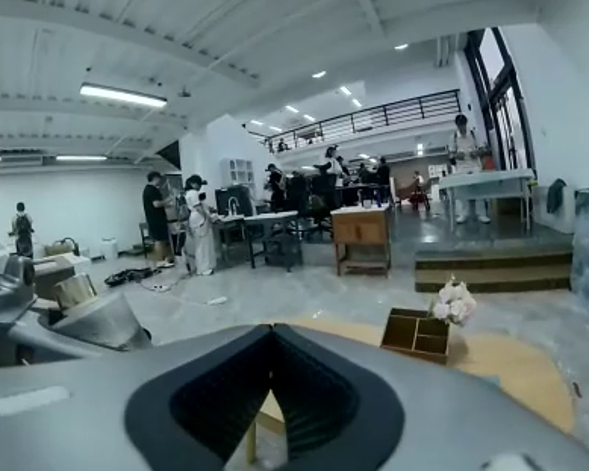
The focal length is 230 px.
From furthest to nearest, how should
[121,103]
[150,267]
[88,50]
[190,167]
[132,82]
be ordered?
[190,167]
[150,267]
[121,103]
[132,82]
[88,50]

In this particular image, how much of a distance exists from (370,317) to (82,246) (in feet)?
20.084

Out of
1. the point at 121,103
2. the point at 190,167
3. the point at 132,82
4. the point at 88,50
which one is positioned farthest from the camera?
the point at 190,167

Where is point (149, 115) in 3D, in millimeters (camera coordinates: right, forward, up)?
(-2433, 3092, 1993)

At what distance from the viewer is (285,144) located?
5416 millimetres

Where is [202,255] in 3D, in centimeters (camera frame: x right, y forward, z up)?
(-132.9, 315.5, -30.1)

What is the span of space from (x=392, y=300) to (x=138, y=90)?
3.949m

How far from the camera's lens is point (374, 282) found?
225.0 centimetres

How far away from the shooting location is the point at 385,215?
220.9 centimetres

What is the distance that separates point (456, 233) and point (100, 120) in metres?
5.695

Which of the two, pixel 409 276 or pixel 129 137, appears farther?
pixel 129 137

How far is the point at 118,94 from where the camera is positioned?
1930 millimetres

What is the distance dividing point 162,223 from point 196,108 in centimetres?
211.2

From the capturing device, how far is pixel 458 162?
2862 mm

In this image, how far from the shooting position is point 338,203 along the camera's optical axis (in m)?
3.449

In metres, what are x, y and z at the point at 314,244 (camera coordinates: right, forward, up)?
(0.263, 3.054, -0.122)

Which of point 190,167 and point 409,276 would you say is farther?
point 190,167

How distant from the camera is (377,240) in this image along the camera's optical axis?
225.2 cm

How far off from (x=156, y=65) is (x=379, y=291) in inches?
136.20

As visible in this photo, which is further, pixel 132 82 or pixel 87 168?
pixel 87 168

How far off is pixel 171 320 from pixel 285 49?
10.404 feet

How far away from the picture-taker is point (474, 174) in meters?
2.286

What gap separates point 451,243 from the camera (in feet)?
7.237
